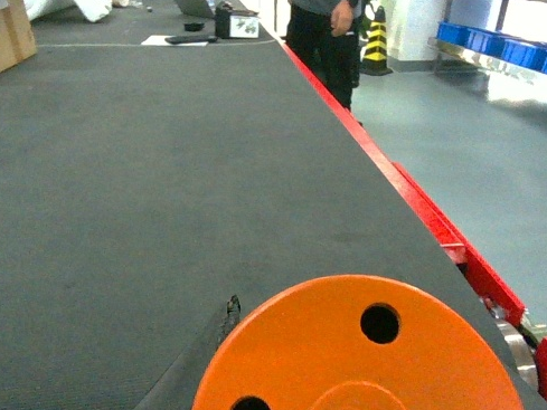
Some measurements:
Check whether the point at (187,77) lies at a greater depth than the point at (35,288).

yes

Between the point at (11,150) and the orange cap seen at (361,382), which is at greater depth?

the point at (11,150)

Give the 3D distance separating the point at (187,77) and the orange cap seen at (361,382). Give it in cm. No need to be exact.

115 cm

Camera-wise, the point at (58,77) or the point at (71,354), which is closer?

the point at (71,354)

the point at (27,54) vs the point at (19,183), which is further away

the point at (27,54)

